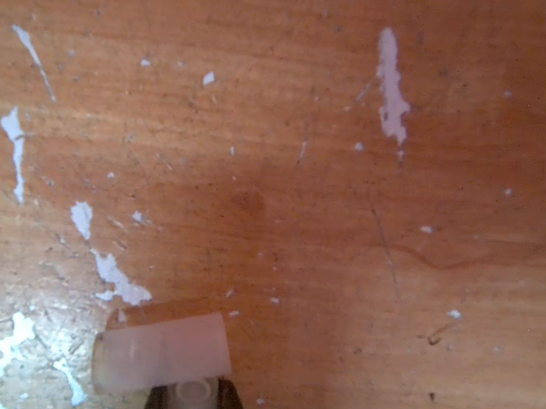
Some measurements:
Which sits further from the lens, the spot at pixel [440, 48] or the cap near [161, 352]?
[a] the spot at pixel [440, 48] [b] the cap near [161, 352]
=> a
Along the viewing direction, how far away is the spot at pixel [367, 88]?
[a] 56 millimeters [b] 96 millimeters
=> b
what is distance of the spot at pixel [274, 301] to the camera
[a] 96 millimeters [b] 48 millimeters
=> a
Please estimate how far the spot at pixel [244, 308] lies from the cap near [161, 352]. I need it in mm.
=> 26 millimeters
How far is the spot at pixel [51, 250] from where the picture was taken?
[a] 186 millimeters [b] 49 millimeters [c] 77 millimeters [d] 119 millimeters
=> c
